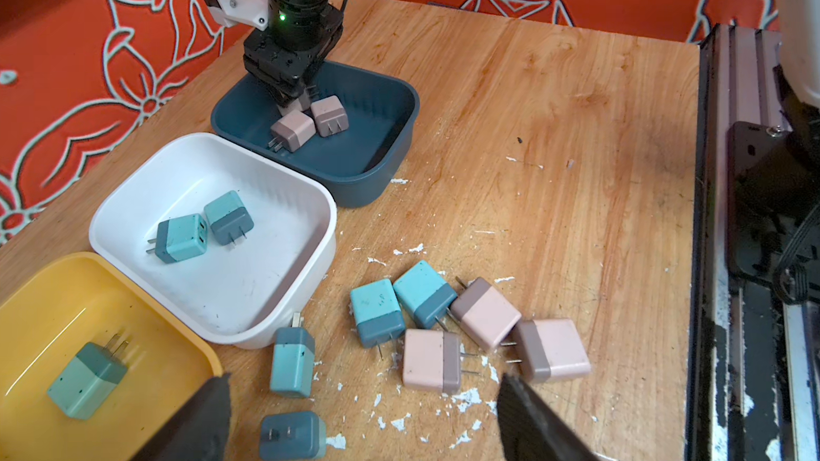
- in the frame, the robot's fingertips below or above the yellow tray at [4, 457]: Above.
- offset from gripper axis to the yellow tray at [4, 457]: The sideways and vertical offset from the gripper's axis to the yellow tray at [4, 457] is 30 centimeters to the left and 23 centimeters down.
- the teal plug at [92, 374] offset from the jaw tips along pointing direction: 15 centimeters.
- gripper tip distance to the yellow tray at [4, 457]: 39 centimeters.
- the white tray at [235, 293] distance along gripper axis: 22 centimeters.
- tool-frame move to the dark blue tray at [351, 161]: Shift 1 centimeter to the left, 8 centimeters down and 36 centimeters forward.
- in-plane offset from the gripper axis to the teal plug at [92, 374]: The sideways and vertical offset from the gripper's axis to the teal plug at [92, 374] is 23 centimeters to the left and 18 centimeters down.
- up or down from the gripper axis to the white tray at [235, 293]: In the end effector's frame, pointing straight at the white tray at [235, 293] requires the gripper to move down.
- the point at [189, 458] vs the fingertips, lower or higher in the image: Lower.
